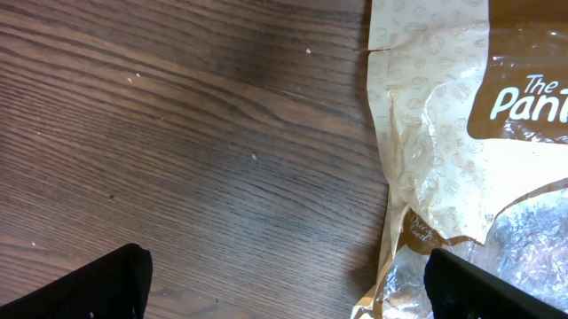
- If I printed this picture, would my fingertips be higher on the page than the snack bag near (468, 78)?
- No
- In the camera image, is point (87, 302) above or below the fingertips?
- Below
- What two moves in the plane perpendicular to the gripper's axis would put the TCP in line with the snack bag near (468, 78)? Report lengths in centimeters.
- Right: 7.2 cm, then up: 5.2 cm
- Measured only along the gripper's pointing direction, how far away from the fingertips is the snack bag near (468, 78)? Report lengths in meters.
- 0.044 m
